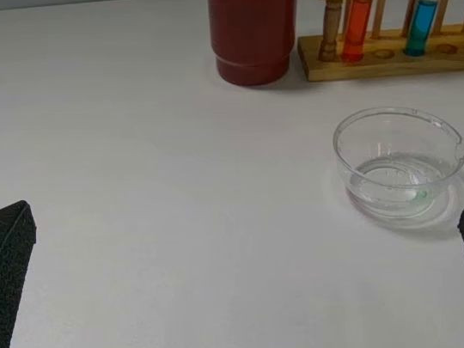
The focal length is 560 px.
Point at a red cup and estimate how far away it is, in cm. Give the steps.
Pixel: (253, 14)
Opposite edges: (210, 21), (294, 21)
Size in pixels = 294 - 210 = 84 px
Real size ≈ 7.3 cm
Depth = focal length * real size / size in pixels = 560 * 7.3 / 84 = 48.7 cm
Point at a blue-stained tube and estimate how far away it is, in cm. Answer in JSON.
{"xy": [424, 9], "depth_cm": 47.3}
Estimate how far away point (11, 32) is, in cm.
60.8
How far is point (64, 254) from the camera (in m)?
0.381
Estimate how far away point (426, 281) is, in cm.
34.5
